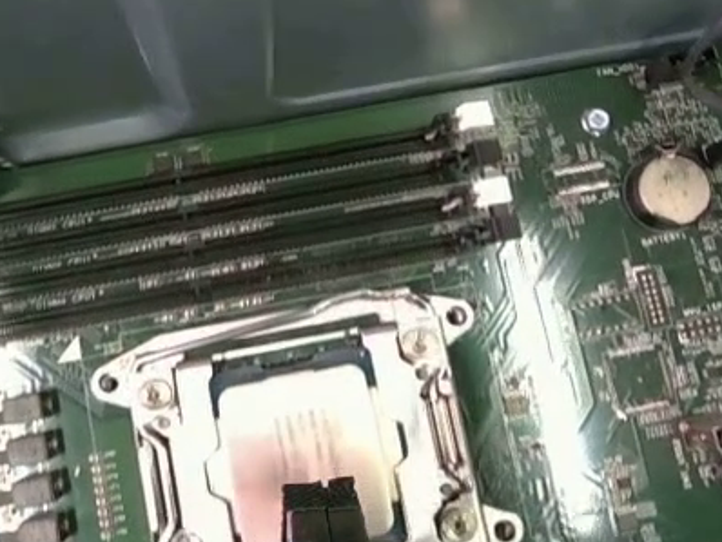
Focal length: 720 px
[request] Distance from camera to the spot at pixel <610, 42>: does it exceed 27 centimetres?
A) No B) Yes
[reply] A)
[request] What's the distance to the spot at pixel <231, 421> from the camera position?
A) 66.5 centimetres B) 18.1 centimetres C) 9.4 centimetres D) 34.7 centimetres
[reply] B)
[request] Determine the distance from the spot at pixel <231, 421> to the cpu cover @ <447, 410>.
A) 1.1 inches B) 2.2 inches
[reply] B)
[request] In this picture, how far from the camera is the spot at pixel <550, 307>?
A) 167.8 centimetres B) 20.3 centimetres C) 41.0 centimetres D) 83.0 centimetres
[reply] B)
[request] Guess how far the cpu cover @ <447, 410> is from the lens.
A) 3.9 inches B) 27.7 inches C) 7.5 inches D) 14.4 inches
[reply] C)
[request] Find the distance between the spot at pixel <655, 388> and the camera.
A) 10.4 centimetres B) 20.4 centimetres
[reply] B)
